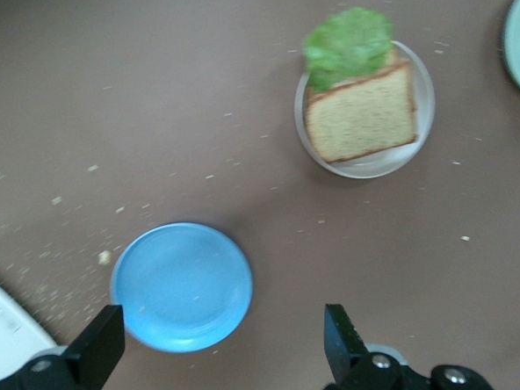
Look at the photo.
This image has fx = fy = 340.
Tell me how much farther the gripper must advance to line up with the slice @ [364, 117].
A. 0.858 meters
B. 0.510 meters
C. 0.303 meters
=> C
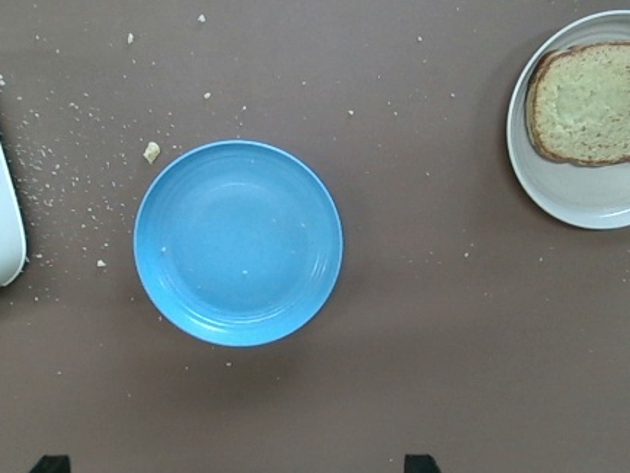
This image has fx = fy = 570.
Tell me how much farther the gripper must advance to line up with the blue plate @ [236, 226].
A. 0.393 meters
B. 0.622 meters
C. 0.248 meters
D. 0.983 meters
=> A
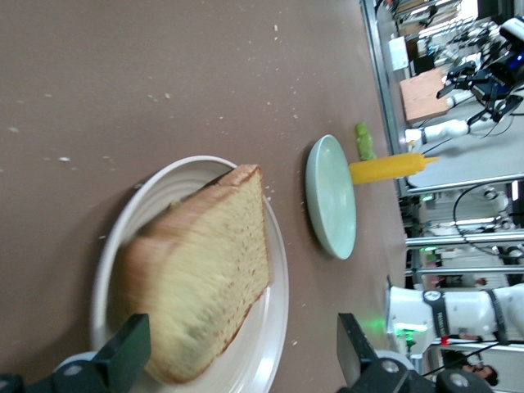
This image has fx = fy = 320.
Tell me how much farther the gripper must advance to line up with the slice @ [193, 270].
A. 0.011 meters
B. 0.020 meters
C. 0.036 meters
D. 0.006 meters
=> C
